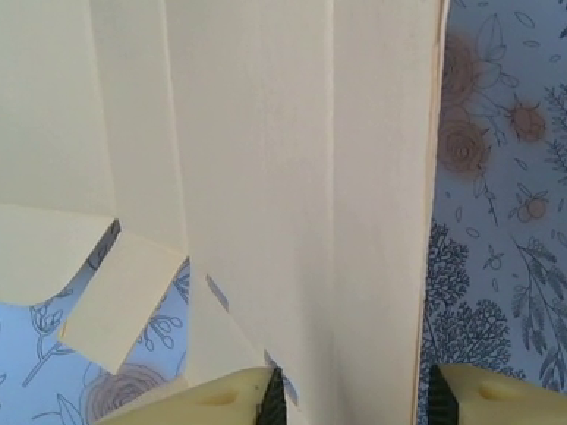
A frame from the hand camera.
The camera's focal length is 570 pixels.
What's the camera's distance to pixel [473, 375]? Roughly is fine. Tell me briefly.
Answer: That's 3 inches.
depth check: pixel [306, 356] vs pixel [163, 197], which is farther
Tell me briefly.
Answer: Pixel [163, 197], I'd say.
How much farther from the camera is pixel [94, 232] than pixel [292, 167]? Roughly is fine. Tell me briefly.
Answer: 4 inches more distance.
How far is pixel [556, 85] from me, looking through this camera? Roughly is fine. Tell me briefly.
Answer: Estimated at 11 inches.
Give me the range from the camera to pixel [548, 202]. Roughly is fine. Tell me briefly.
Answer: The camera is 11 inches from pixel [548, 202].
